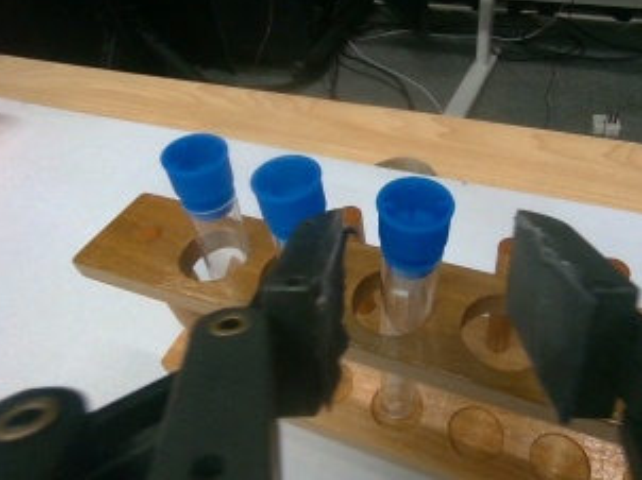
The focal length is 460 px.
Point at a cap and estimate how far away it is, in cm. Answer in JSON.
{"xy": [415, 202], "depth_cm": 8.7}
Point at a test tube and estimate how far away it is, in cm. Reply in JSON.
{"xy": [196, 153], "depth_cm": 11.8}
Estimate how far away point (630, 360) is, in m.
0.072
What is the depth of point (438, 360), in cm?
11.5
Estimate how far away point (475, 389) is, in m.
0.113
